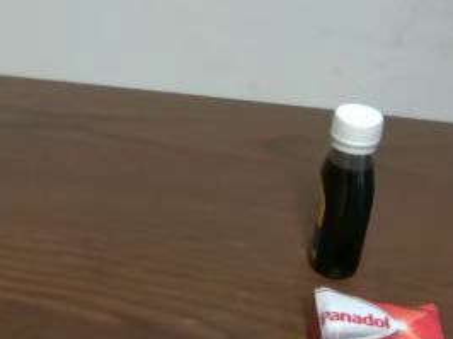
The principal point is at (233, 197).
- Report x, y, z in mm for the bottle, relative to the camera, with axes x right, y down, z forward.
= (68, 4, 339)
